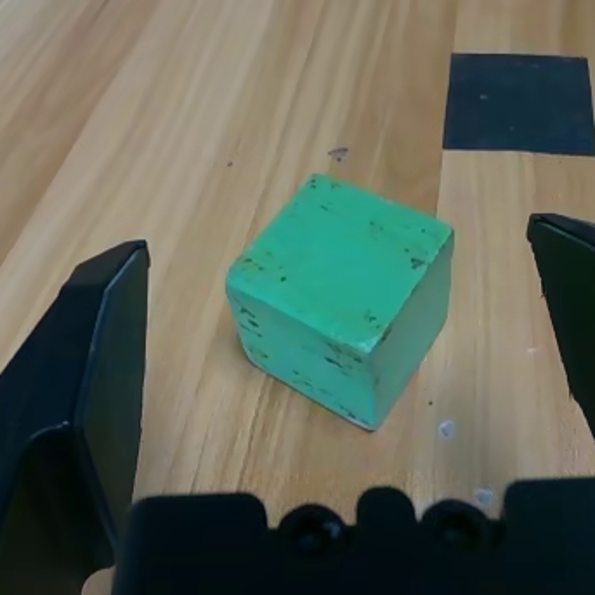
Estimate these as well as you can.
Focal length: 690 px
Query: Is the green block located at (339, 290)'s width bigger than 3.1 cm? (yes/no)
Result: yes
